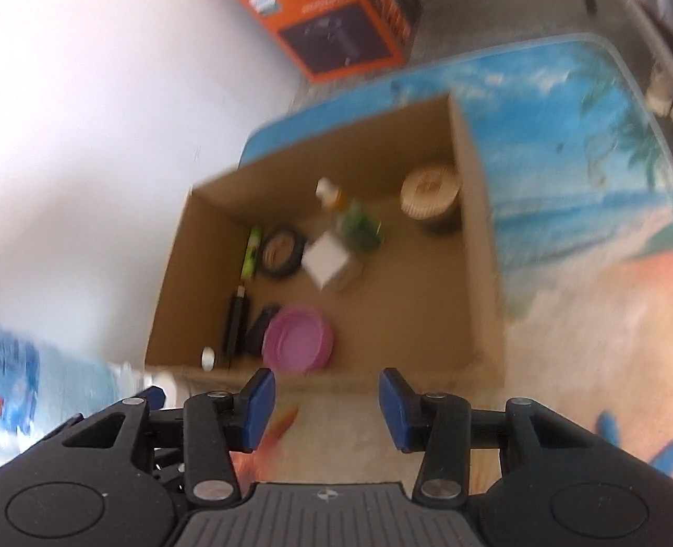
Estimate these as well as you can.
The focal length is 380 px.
What depth does the camera see point 623,251 at? Answer: 0.254 m
So how far is the gold-lidded jar at 431,190 from the green dropper bottle at 357,224? Answer: 0.073 m
How far is the white block at 328,259 from where the picture was taken? Answer: 0.372 m
From the camera's point of view, is the black tape roll at 283,251 more than 0.9 m away? Answer: No
For this image, determine the depth of the pink dish at 298,340. Answer: 0.376 m
